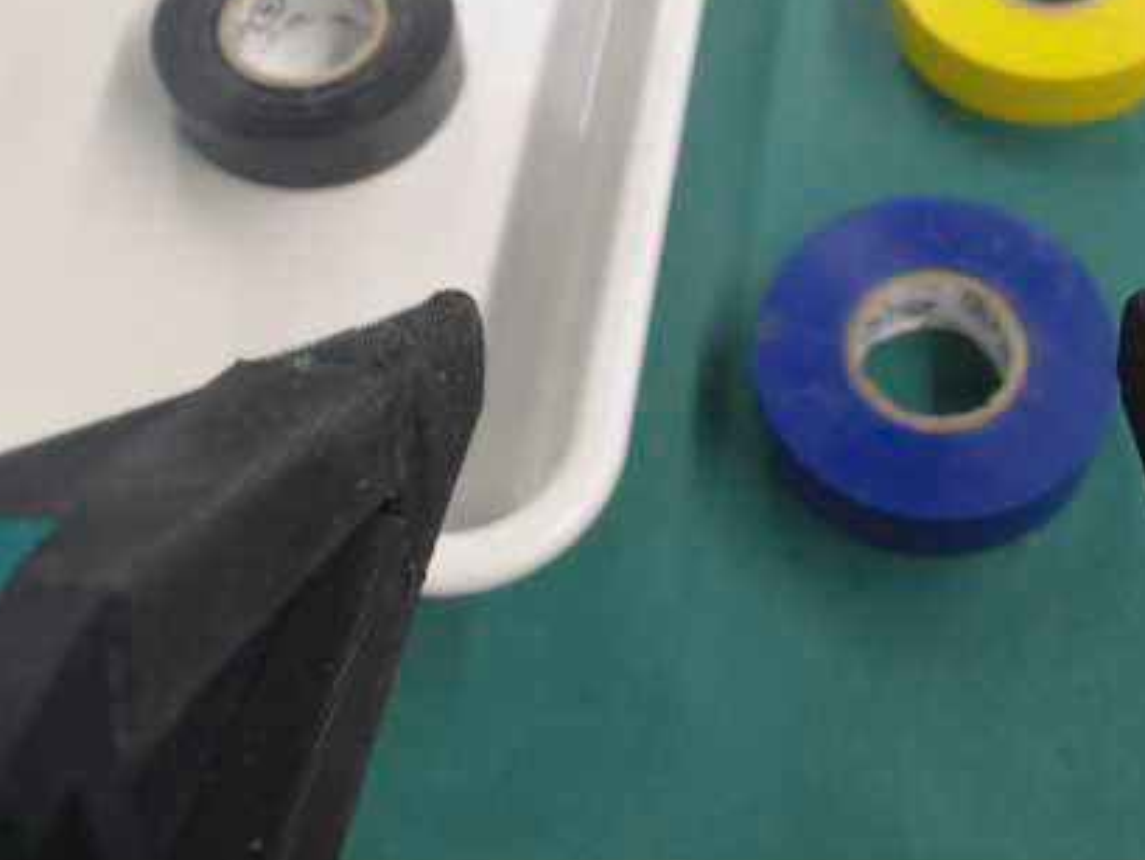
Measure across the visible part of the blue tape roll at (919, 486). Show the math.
True size ≈ 7.5 cm
Edge pixels: (936, 200), (936, 550)
Size in the image = 550 - 200 = 350 px
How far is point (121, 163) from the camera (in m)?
0.401
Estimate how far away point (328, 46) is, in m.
0.417
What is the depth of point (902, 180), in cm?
40.5
